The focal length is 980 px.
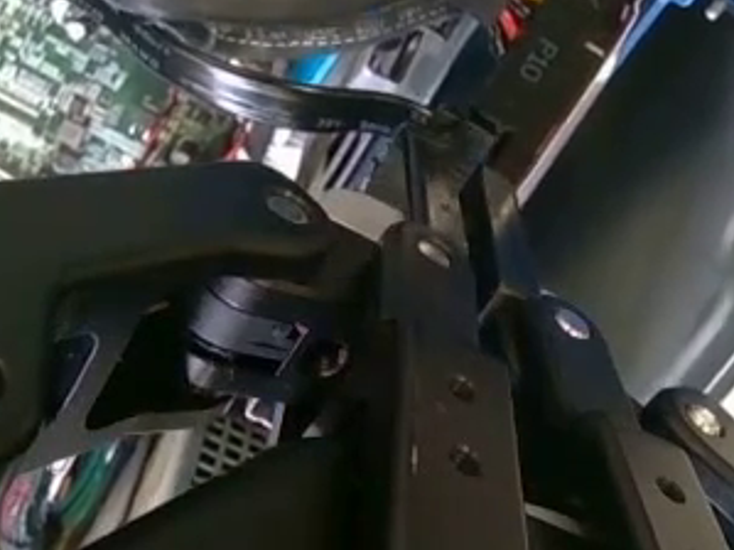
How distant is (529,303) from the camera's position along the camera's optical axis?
0.414 feet

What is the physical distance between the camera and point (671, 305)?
0.657 feet

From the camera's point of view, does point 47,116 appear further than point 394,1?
Yes

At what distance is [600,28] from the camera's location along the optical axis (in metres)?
0.155

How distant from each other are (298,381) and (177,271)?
23 mm

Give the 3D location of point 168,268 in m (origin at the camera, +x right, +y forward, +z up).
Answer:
(-0.020, 0.097, 0.001)

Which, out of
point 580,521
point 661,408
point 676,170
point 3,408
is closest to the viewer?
point 3,408

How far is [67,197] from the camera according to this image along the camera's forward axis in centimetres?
9.6

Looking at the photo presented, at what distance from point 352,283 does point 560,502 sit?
34mm

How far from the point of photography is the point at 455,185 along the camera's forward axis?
15.0 centimetres

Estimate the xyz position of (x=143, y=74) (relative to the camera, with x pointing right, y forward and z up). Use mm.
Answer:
(-66, 291, 60)

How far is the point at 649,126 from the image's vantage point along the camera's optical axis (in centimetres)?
24.6

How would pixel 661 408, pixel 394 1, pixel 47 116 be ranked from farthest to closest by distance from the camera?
pixel 47 116
pixel 394 1
pixel 661 408

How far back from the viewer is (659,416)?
11.6cm

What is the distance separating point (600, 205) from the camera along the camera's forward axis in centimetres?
25.2

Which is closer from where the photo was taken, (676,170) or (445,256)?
(445,256)

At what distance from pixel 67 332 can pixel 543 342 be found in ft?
0.184

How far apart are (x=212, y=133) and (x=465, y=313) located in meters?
0.197

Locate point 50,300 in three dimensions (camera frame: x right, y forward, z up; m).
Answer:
(-0.027, 0.084, -0.002)

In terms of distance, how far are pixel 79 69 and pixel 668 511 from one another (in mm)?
246

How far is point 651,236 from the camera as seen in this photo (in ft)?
0.722

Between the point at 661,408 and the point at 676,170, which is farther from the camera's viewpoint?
the point at 676,170

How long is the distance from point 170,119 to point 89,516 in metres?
0.125
